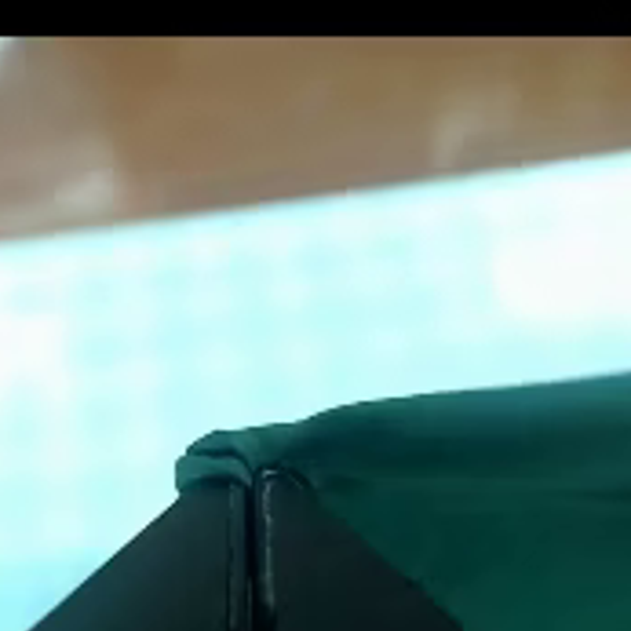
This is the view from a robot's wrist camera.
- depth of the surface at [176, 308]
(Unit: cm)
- The surface at [176, 308] sits 85.8 cm from the camera.
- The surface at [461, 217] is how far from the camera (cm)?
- The distance from the camera to the surface at [461, 217] is 90.8 cm.
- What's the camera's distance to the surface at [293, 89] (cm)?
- The camera sees the surface at [293, 89] at a depth of 104.0 cm.
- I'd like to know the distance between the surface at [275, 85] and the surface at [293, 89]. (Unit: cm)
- The direct distance between the surface at [275, 85] and the surface at [293, 89] works out to 2.4 cm.
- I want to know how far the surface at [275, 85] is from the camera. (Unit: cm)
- The camera depth at the surface at [275, 85] is 104.7 cm.
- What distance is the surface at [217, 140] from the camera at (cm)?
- In this image, the depth of the surface at [217, 140] is roughly 99.7 cm.
